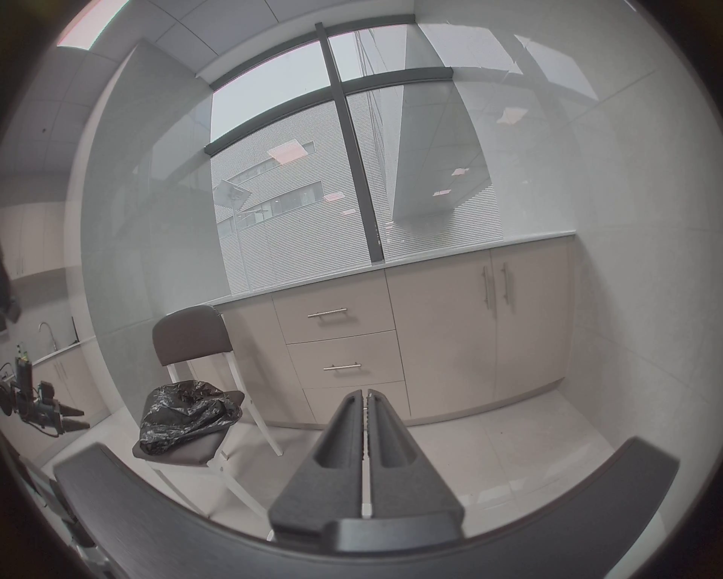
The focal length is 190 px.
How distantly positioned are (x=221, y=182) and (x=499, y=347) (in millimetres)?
2034

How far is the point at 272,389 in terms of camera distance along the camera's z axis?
2.692 feet

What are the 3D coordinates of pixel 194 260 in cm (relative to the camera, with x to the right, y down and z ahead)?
(-115.6, -20.1, 107.8)

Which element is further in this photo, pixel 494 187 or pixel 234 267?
pixel 234 267

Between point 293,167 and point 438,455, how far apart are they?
1.745m

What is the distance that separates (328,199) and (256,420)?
1.233 meters

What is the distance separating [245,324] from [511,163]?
1.545 meters

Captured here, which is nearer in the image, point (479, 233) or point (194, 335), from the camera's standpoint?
point (194, 335)

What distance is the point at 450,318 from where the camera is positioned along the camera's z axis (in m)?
0.646

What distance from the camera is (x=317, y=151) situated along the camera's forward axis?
1.073 m

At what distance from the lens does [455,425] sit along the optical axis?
74.9cm

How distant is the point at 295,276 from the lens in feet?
4.139

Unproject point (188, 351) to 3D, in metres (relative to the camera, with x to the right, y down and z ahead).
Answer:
(-0.701, 0.251, 0.606)

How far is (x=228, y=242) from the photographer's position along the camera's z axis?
1292 mm

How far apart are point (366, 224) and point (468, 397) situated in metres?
0.986

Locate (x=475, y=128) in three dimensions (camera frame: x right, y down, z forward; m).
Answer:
(0.753, -1.060, 0.940)

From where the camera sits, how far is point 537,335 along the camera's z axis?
608mm

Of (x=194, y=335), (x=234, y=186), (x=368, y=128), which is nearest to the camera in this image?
(x=194, y=335)

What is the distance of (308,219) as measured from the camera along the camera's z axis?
116.5 centimetres

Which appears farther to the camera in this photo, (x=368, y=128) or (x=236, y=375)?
(x=368, y=128)

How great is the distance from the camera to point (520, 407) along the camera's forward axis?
0.695 metres

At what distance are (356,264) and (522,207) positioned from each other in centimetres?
100.1

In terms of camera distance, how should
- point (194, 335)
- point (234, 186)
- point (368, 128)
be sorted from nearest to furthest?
point (194, 335) < point (368, 128) < point (234, 186)
